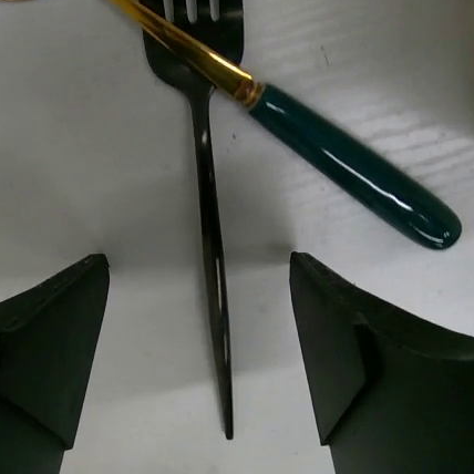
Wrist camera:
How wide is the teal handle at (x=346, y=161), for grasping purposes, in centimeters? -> Just about 1.4 centimeters.
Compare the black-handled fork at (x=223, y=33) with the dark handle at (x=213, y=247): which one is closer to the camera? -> The black-handled fork is nearer the lens.
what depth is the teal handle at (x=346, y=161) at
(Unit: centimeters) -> Somewhere near 12.7 centimeters.
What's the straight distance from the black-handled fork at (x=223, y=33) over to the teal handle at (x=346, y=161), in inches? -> Looks like 2.0 inches.
